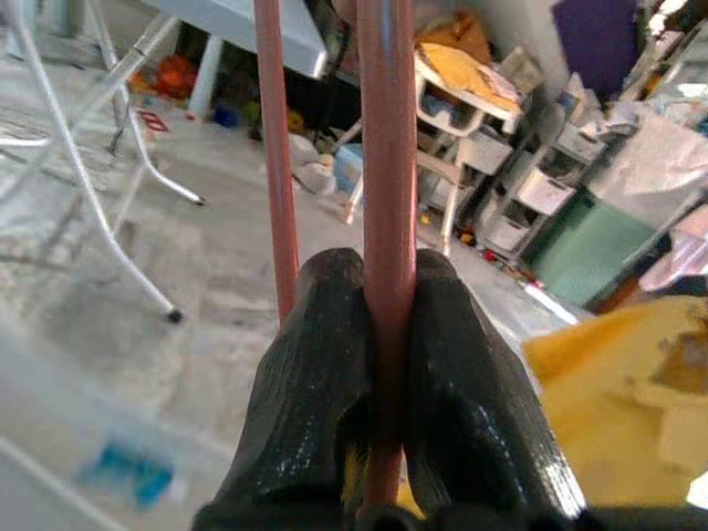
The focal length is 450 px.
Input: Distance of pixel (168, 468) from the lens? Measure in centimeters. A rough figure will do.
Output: about 82 cm
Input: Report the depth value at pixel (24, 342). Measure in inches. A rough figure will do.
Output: about 35 in
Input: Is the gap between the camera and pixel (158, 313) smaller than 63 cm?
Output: no
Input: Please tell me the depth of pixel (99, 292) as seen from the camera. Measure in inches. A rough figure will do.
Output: about 41 in
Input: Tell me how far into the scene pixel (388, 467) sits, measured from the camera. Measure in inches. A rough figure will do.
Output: about 3 in
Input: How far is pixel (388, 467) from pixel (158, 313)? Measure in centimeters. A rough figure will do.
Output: about 111 cm
